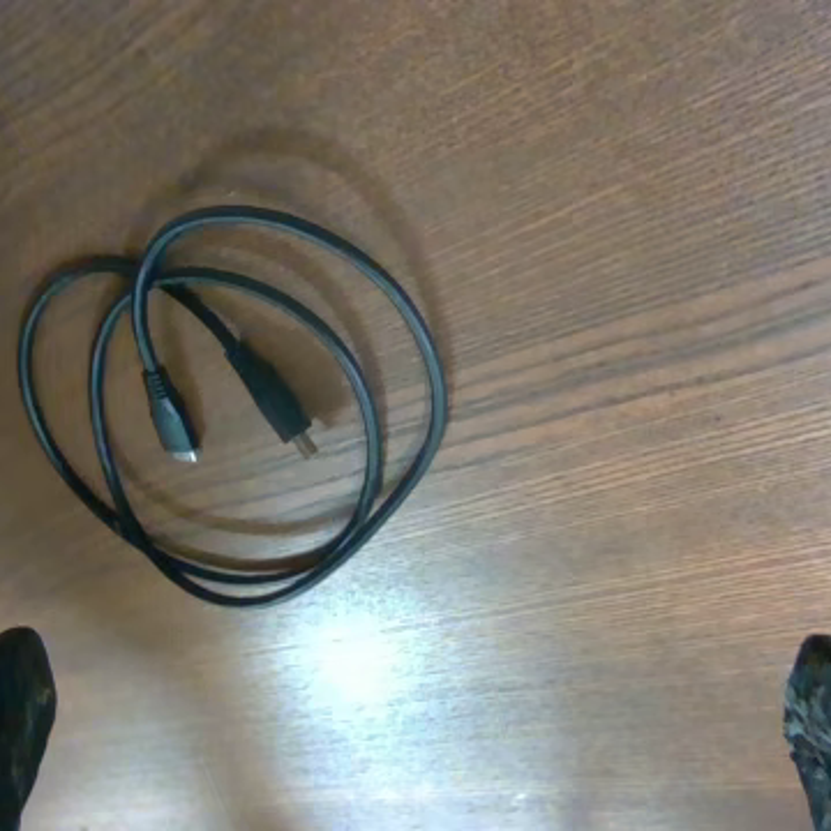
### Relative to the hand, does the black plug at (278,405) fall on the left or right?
left

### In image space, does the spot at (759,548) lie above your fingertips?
yes

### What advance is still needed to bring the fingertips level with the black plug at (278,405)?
~7.5in

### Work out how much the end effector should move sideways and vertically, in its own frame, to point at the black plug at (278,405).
2.2in left, 1.8in down

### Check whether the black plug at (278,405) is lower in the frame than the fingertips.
no

